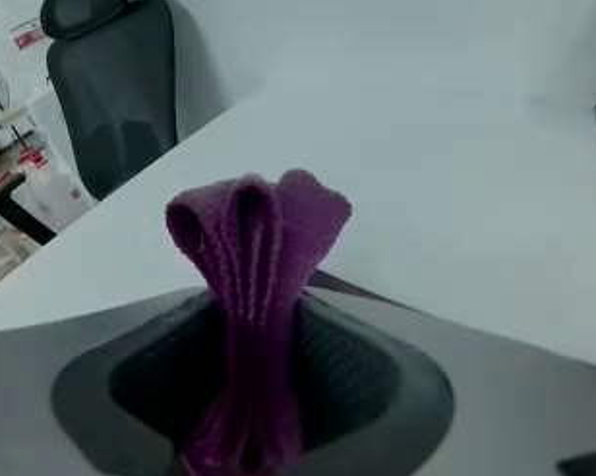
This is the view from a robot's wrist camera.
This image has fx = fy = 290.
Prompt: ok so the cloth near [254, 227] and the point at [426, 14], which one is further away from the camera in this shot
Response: The point at [426, 14] lies farther out.

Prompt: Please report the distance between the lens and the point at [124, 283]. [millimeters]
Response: Its depth is about 249 millimeters.

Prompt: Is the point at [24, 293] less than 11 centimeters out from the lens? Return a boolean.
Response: false

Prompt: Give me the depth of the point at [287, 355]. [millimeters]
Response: That's 109 millimeters.

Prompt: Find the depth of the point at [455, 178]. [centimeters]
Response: Roughly 25.2 centimeters.

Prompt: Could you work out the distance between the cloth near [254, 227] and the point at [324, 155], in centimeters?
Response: About 23.5 centimeters, straight-line.

